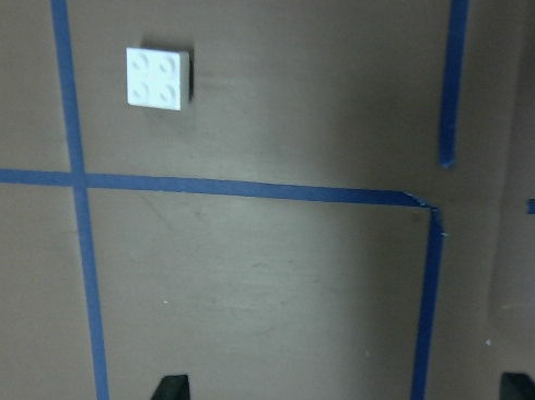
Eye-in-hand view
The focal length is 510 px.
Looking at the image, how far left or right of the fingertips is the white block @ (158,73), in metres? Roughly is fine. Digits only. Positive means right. -0.10
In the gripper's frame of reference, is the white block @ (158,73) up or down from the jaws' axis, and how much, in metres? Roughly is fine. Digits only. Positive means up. 0.12
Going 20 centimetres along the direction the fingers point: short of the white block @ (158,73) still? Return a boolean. False
